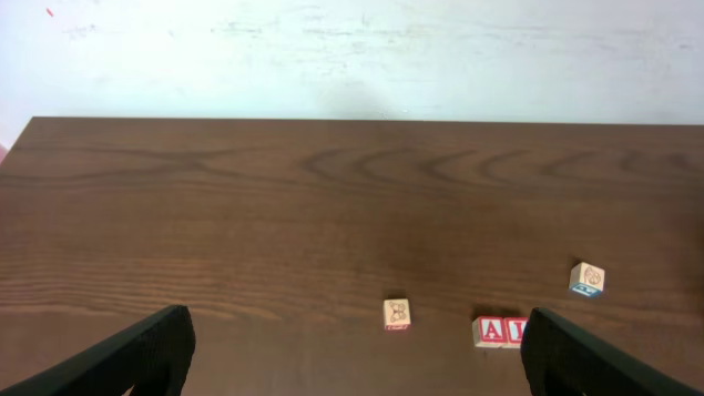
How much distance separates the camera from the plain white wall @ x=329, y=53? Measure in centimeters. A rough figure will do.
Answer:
~58 centimeters.
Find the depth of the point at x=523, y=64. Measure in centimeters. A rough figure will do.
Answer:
~58 centimeters.
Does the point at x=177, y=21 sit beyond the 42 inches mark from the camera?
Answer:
No.
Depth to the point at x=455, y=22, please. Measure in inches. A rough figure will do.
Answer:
~21 inches.
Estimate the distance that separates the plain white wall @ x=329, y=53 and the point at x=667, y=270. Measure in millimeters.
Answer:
~590 millimeters.
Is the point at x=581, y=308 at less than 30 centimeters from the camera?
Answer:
No.
